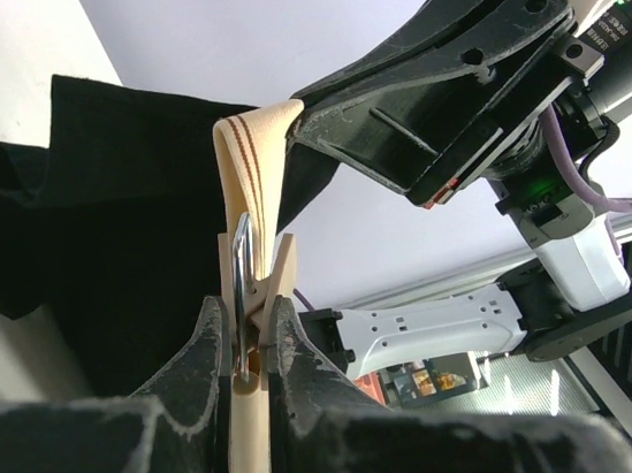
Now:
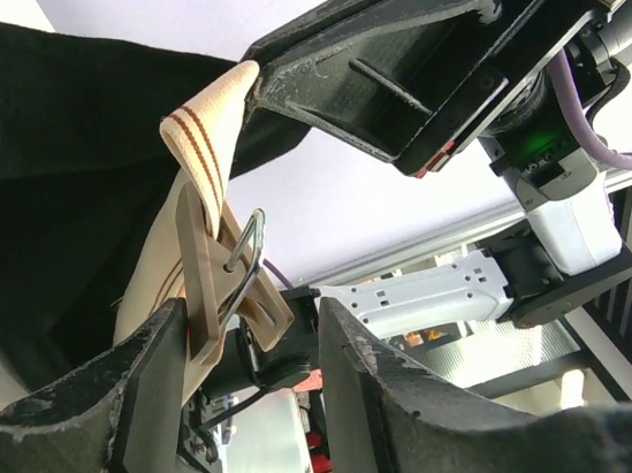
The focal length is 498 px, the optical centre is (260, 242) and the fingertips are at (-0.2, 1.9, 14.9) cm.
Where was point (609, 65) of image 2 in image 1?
[600, 121]
